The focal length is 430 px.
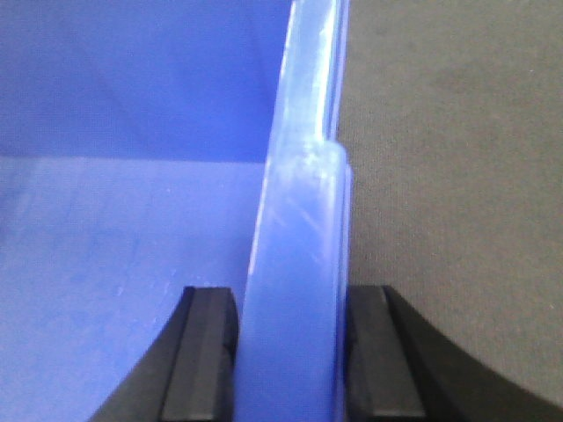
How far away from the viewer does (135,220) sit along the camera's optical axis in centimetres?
31.7

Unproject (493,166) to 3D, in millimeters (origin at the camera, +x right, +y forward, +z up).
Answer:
(197, 405, 27)

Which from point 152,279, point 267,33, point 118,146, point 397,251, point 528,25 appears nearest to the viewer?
point 267,33

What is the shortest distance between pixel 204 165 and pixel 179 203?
0.116 ft

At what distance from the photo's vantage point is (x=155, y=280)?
292 mm

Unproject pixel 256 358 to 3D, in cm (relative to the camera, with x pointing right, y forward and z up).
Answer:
(-0.5, 9.8, -3.6)

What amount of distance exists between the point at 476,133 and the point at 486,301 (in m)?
0.17

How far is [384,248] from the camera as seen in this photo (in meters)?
0.38

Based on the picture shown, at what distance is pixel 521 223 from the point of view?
37.5 centimetres

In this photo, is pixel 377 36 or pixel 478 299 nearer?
pixel 478 299

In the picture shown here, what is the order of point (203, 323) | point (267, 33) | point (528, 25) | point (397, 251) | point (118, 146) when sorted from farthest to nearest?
point (528, 25)
point (397, 251)
point (118, 146)
point (267, 33)
point (203, 323)

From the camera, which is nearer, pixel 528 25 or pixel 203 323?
pixel 203 323

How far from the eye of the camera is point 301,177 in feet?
0.38

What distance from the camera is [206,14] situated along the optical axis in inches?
8.63

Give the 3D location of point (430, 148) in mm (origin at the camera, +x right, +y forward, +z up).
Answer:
(145, 422, 46)

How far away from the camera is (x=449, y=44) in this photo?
19.22 inches

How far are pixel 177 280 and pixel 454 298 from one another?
0.703 ft

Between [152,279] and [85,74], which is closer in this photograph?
[85,74]

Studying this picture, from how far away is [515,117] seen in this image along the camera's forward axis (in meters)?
0.43

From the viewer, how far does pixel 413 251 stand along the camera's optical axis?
37.2cm

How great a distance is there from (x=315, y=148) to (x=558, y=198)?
0.35 metres

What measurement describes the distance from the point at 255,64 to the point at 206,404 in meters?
0.20

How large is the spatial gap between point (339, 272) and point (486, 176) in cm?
34.6
